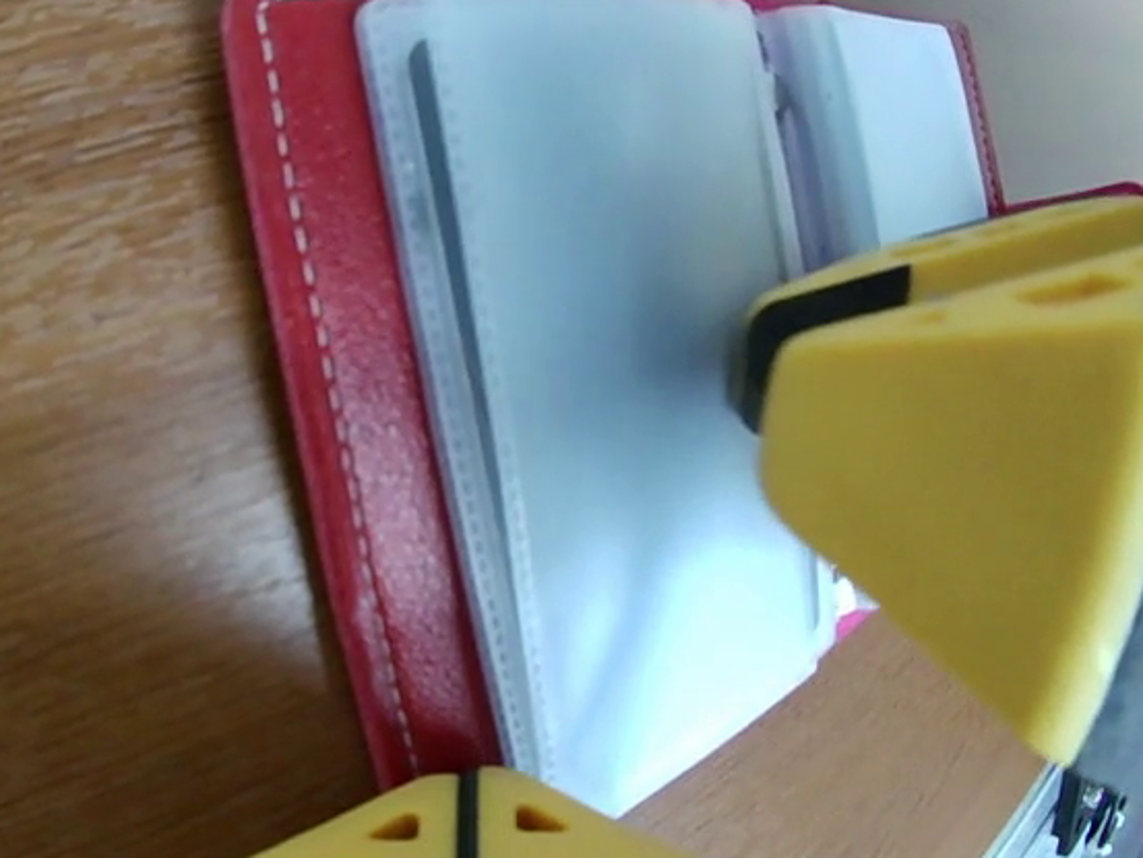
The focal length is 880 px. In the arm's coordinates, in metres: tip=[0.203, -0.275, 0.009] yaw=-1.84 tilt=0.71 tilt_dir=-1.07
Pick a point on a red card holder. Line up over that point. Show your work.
Red card holder: at (313, 176)
Going straight down, the gripper lands at: (475, 774)
Error right in the image ≈ -0.020 m
Error up in the image ≈ 0.066 m
Image right, in the arm's axes = (cos(yaw), sin(yaw)) = (cos(-1.84), sin(-1.84)) = (-0.266, -0.964)
Image up, in the arm's axes = (-sin(yaw), cos(yaw)) = (0.964, -0.266)
Move = error right · image right + error up · image up = -0.020 · (-0.266, -0.964) + 0.066 · (0.964, -0.266) = (0.069, 0.002) m
Target = tip + move = (0.203, -0.275) + (0.069, 0.002) = (0.272, -0.273) m
Distance to move = √(0.069² + 0.002²) = 0.069 m
Lined up before the move (within 0.02 m)? 0.069 ≥ 0.02, so no
